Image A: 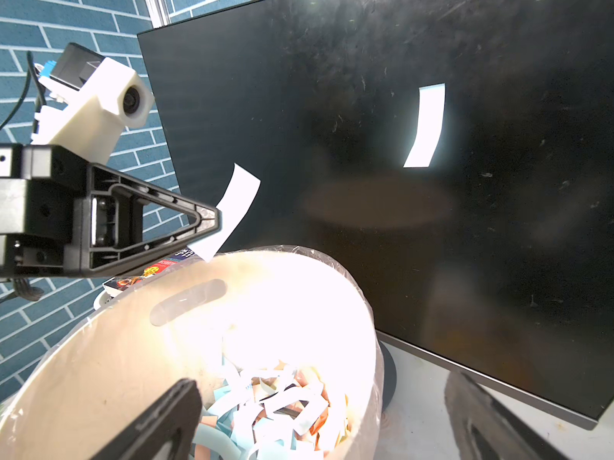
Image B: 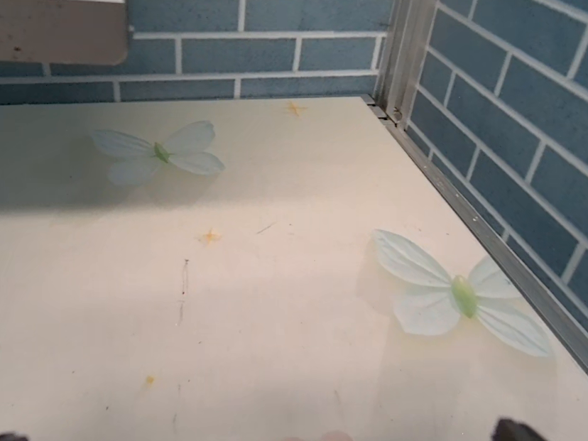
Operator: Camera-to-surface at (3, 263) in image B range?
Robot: The depth is 10.6 inches.
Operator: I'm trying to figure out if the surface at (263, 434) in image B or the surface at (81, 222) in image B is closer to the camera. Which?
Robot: The surface at (263, 434) in image B sits closer.
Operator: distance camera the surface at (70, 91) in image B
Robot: Around 17.1 inches.
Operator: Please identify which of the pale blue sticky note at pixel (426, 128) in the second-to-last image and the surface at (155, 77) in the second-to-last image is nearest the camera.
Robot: The pale blue sticky note at pixel (426, 128) in the second-to-last image is closer to the camera.
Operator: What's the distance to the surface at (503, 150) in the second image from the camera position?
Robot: Maybe 16.3 inches.
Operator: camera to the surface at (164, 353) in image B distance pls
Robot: Roughly 9.6 inches from the viewpoint.
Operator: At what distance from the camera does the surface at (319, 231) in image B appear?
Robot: About 13.1 inches.
